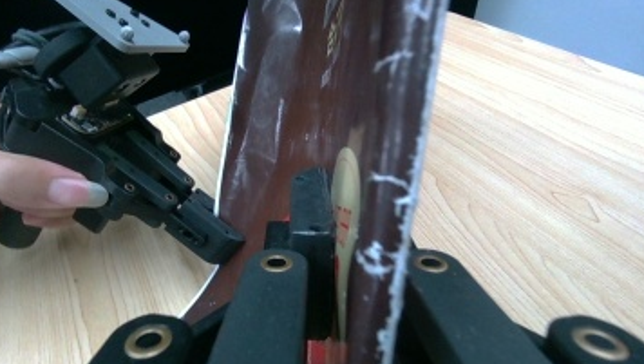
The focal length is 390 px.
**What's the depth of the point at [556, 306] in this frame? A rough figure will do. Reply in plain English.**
Depth: 21 centimeters.

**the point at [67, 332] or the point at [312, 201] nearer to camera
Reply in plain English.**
That's the point at [312, 201].

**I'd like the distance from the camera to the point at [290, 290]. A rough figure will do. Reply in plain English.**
The point at [290, 290] sits about 6 centimeters away.

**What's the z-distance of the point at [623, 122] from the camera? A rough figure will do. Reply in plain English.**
It's about 32 centimeters away.

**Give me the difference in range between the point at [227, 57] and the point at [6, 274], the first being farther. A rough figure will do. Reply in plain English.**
Close to 116 centimeters.

